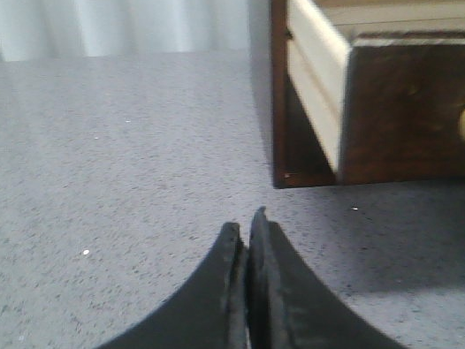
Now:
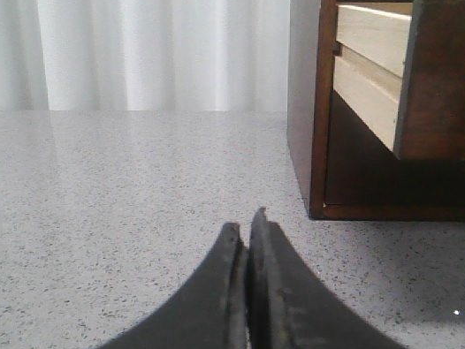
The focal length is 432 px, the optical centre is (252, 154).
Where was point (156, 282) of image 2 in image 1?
[136, 269]
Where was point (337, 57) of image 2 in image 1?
[289, 43]
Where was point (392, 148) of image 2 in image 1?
[335, 172]
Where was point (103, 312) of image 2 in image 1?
[92, 305]
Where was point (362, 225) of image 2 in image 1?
[321, 191]
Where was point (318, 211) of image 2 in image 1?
[282, 182]
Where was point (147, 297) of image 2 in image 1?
[129, 286]
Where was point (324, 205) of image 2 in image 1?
[287, 175]
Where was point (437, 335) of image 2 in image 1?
[379, 303]
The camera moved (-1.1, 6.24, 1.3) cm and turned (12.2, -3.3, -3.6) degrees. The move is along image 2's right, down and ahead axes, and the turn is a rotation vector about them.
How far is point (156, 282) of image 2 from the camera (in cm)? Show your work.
In image 1: (136, 269)
Lens distortion: small
Corrected for the turn = (136, 269) rotated by (-12.2, 3.3, 3.6) degrees = (144, 365)
Parallax in y = 365 − 282 = 83 px
Pixels from centre = 365 − 154 = 211 px
Depth = (focal length × move down − pixels from centre × move ahead) / parallax = (432 × 6.24 − 211 × 1.3) / 83 = (2695.68 − 274.3) / 83 = 2421.38 / 83 = 29.2 cm
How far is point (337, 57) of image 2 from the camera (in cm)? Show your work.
In image 1: (289, 43)
Lens distortion: small
Corrected for the turn = (289, 43) rotated by (-12.2, 3.3, 3.6) degrees = (317, 140)
Parallax in y = 140 − 57 = 83 px
Pixels from centre = 140 − 154 = -14 px
Depth = (focal length × move down − pixels from centre × move ahead) / parallax = (432 × 6.24 − (-14) × 1.3) / 83 = (2695.68 − (-18.2)) / 83 = 2713.88 / 83 = 32.7 cm
